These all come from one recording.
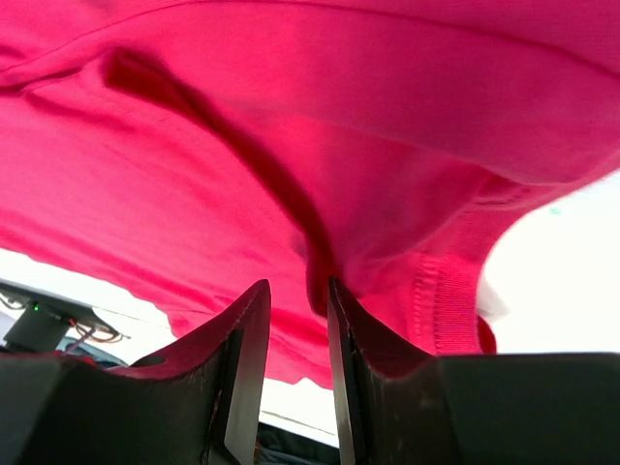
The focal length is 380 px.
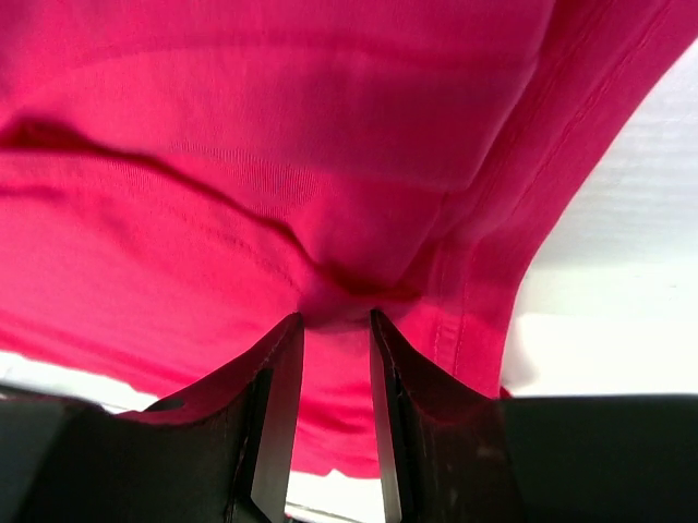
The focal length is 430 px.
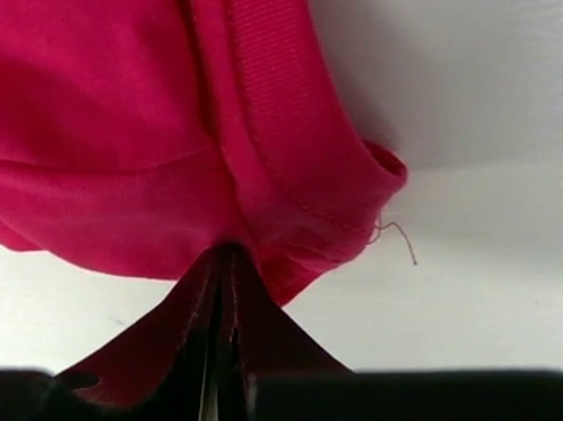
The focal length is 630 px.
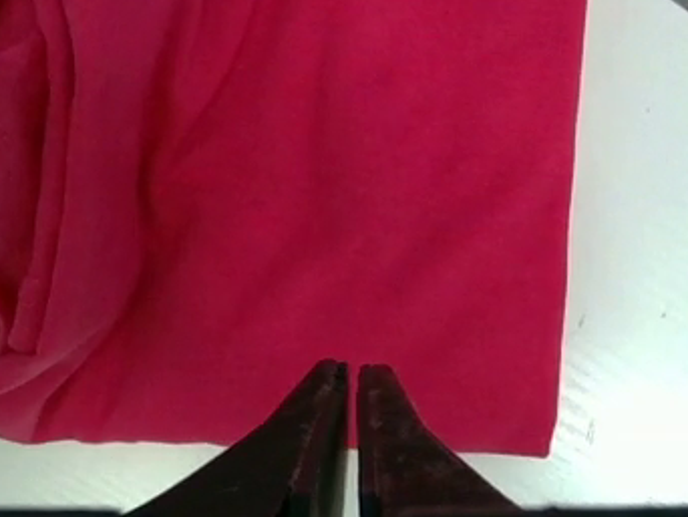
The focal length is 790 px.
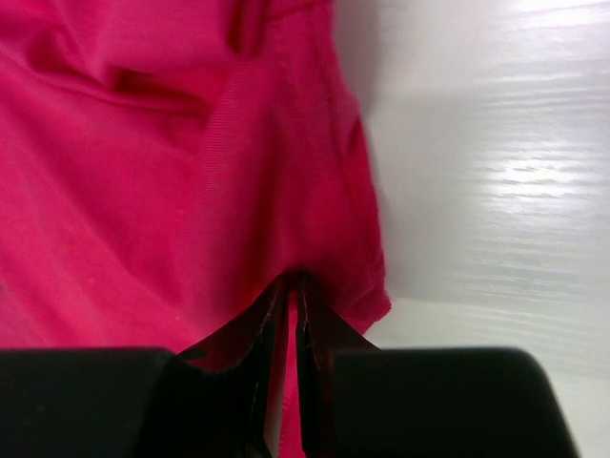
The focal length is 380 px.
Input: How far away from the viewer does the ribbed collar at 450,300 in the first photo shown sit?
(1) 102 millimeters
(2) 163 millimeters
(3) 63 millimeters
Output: 2
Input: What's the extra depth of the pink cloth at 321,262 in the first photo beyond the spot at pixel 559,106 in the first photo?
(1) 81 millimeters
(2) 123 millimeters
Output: 1
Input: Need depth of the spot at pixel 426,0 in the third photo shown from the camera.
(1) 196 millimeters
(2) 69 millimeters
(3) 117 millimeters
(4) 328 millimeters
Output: 3
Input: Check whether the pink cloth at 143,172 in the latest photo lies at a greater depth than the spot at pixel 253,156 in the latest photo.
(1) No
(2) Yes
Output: 2
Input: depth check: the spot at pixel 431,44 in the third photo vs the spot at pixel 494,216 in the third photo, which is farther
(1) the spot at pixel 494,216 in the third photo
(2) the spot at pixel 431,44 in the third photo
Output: 1
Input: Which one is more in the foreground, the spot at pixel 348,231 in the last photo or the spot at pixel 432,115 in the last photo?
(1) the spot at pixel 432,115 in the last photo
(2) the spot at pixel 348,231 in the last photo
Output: 1
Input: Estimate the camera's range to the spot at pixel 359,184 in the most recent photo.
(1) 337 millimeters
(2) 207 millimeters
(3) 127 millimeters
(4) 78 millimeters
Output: 3
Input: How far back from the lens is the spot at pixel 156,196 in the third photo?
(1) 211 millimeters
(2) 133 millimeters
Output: 2
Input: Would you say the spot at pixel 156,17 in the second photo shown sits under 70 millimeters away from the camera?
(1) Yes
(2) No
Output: 2
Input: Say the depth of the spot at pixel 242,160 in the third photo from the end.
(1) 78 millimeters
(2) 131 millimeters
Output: 2
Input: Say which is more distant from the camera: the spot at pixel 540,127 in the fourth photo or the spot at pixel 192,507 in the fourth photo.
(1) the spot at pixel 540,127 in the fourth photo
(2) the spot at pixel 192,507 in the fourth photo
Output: 1
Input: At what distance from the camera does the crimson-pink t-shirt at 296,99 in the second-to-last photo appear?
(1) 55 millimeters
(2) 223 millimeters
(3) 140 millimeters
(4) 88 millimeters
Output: 2
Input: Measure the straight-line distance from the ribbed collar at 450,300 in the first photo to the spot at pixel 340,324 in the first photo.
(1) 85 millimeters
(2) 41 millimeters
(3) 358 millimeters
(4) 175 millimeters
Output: 1
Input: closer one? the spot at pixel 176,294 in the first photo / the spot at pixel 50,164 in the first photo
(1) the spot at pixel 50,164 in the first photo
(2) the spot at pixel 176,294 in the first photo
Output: 1
